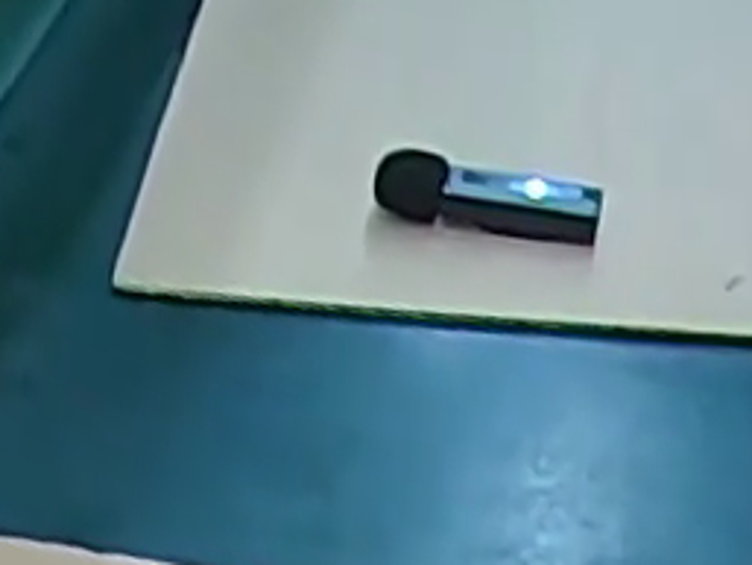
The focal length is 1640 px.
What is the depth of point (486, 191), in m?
0.465
